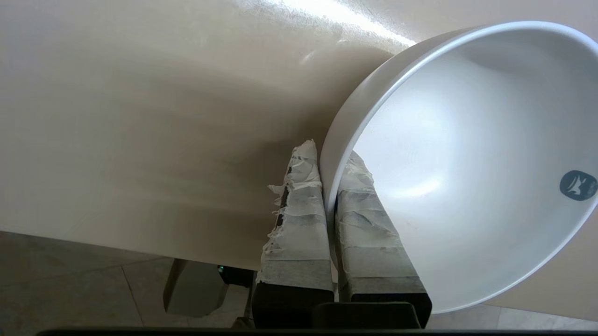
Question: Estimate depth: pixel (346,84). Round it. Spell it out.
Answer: sixteen centimetres

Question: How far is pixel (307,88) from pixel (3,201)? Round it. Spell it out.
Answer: sixteen centimetres

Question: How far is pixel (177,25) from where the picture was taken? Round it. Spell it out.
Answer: fourteen centimetres

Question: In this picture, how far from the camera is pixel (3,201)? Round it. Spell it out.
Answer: fifteen centimetres

